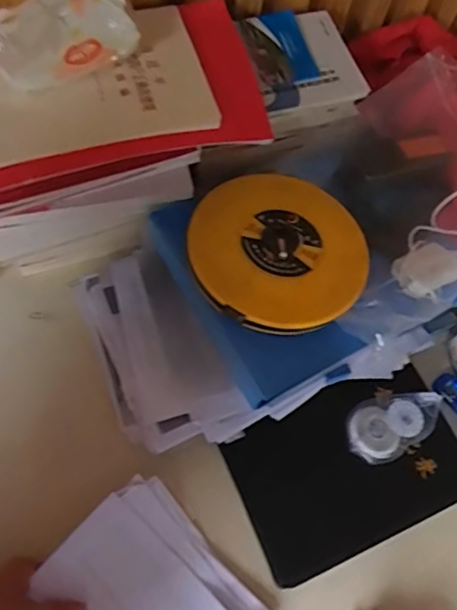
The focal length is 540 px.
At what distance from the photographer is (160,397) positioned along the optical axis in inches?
24.08

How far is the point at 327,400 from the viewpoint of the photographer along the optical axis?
0.63m

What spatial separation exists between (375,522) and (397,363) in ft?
0.58

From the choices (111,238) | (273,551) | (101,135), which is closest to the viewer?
(101,135)

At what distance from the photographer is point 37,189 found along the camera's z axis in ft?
1.66

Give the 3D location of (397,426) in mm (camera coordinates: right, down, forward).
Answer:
(191, 137, 625)

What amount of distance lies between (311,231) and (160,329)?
0.671 ft

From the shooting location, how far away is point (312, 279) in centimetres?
53.6

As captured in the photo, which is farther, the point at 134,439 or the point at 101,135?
the point at 134,439

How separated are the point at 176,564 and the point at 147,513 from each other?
0.197ft

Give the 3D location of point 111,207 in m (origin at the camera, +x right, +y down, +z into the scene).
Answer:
(-0.129, -0.108, 0.586)

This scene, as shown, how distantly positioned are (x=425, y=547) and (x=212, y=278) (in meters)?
0.38

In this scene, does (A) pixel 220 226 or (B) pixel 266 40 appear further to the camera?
(B) pixel 266 40

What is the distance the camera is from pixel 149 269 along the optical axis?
0.63m

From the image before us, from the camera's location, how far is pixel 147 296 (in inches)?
25.02

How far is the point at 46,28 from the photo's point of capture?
1.515 ft

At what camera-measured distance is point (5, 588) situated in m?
0.53

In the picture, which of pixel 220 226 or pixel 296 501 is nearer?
pixel 220 226

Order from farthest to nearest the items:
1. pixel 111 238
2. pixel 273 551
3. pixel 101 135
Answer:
pixel 111 238
pixel 273 551
pixel 101 135

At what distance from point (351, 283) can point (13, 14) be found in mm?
397

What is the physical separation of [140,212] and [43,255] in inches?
5.72

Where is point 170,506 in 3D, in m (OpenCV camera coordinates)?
(-0.064, 0.218, 0.597)

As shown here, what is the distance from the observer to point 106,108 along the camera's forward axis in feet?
1.71
